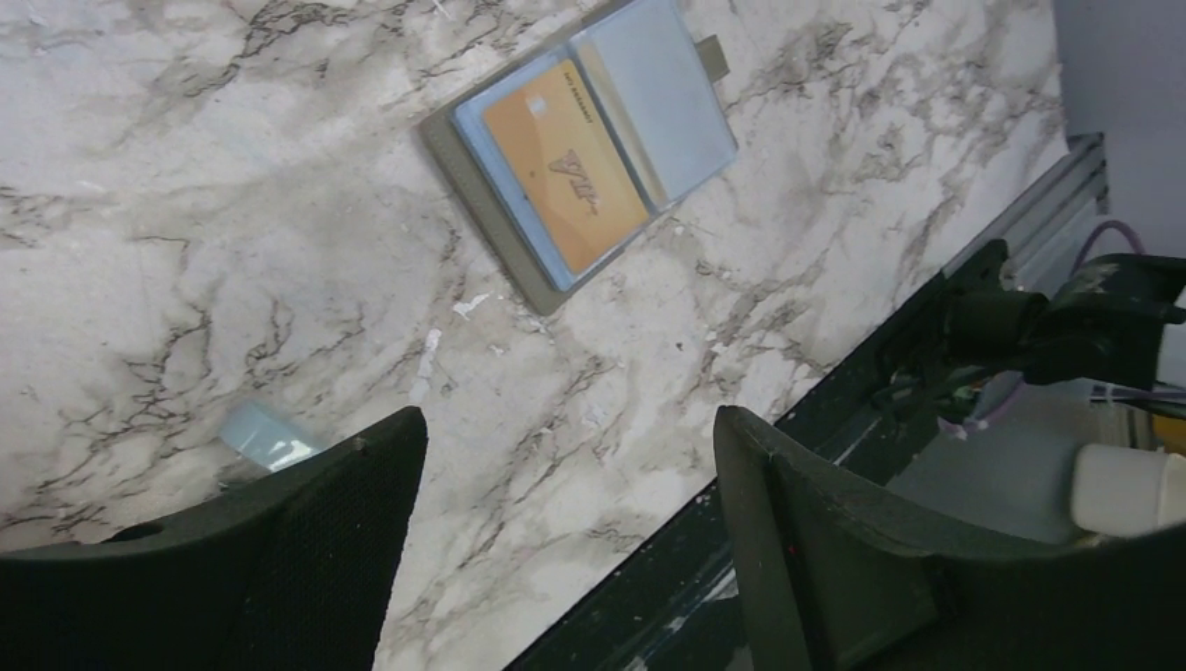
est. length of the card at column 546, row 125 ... 8.5 cm.
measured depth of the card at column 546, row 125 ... 27.4 cm.
